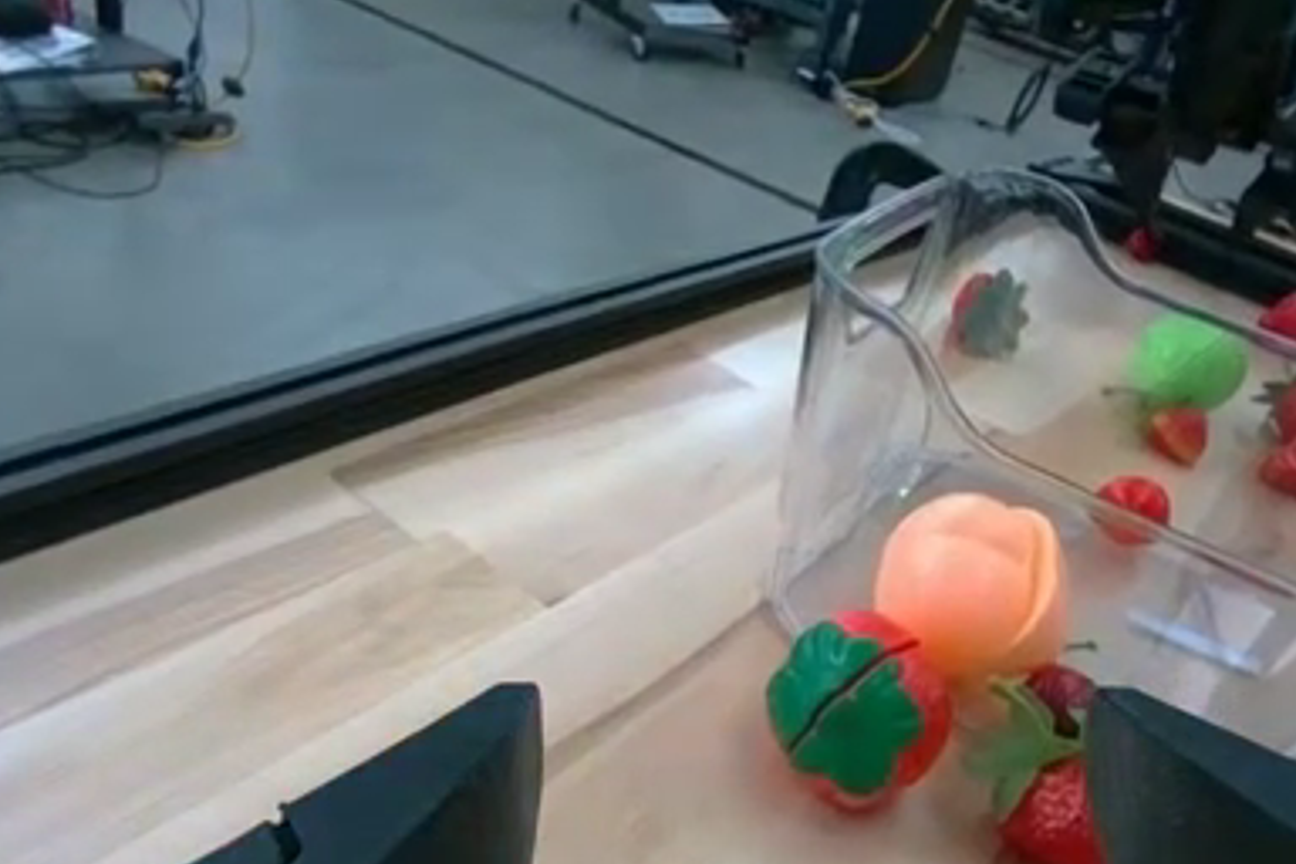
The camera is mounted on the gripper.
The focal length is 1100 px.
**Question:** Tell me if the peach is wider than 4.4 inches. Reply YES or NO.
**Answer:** NO

